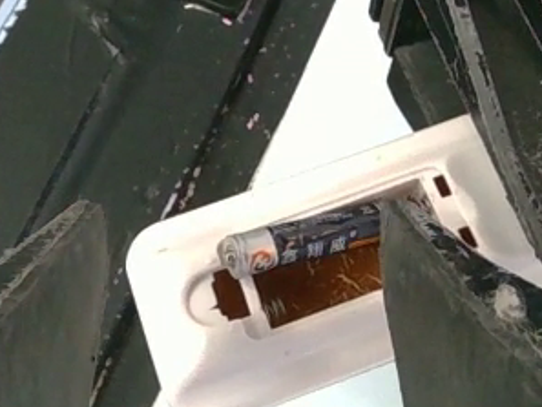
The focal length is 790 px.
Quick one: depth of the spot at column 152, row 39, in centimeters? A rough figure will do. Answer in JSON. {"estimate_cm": 41}
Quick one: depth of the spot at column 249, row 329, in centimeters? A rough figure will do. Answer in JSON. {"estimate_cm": 18}
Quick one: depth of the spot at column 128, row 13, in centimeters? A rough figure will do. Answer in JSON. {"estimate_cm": 41}
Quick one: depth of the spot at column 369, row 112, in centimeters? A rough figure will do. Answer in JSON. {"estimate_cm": 42}
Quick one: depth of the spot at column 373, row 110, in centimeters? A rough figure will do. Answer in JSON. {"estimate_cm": 42}
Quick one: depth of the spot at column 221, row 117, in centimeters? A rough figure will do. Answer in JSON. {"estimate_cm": 41}
